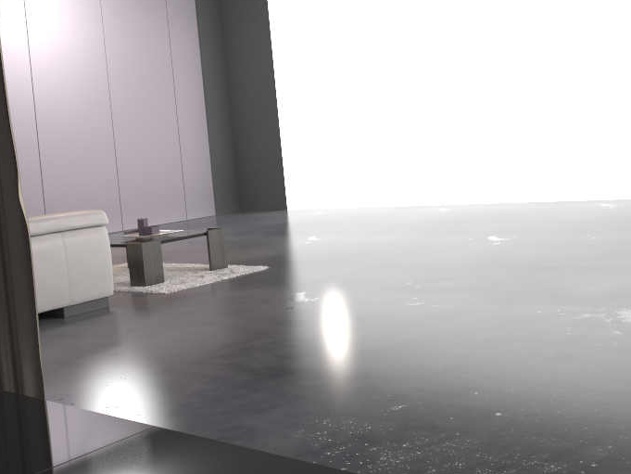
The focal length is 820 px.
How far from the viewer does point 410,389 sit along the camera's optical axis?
2.55 m

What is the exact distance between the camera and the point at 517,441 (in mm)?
2062

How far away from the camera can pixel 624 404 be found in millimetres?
2247

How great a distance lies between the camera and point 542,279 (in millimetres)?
4141

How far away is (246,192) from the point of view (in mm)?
11061

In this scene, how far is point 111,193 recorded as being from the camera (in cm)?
954

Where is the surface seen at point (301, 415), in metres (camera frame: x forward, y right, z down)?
(2.40, -0.04, 0.51)

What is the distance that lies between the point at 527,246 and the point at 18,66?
19.3 ft

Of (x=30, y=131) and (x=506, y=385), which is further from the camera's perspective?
(x=30, y=131)

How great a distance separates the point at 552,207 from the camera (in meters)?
7.71

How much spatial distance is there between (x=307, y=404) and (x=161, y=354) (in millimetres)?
993

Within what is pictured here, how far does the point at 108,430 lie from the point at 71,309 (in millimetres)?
3017

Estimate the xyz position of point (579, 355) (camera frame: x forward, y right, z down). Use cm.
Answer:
(275, 86, 38)

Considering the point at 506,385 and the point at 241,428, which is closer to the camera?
the point at 241,428

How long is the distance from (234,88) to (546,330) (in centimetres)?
838

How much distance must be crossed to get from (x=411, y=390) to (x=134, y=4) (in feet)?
27.3

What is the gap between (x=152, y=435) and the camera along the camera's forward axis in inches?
55.6

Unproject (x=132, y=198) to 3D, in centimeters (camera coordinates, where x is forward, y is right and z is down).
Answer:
(977, -218, -45)

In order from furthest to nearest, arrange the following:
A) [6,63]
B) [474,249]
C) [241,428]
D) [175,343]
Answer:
[6,63], [474,249], [175,343], [241,428]

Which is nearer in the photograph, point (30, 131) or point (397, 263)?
point (397, 263)

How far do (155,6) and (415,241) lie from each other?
18.2 ft

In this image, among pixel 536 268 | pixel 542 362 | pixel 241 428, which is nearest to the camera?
pixel 241 428

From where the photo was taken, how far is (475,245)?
5611 millimetres
